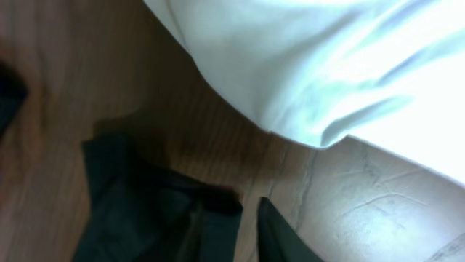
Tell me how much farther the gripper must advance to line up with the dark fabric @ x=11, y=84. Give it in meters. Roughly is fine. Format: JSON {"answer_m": 0.08}
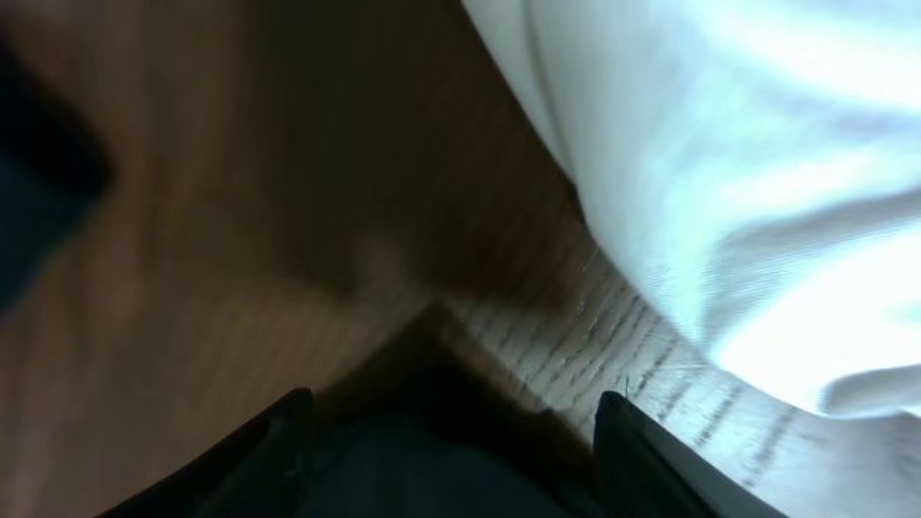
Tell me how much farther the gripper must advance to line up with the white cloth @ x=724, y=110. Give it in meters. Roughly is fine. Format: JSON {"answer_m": 0.02}
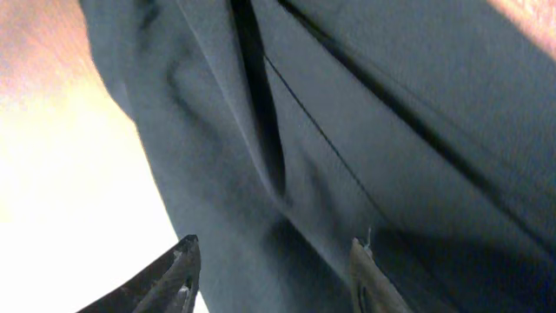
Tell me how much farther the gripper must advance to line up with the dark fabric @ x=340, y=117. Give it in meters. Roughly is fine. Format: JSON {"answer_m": 0.05}
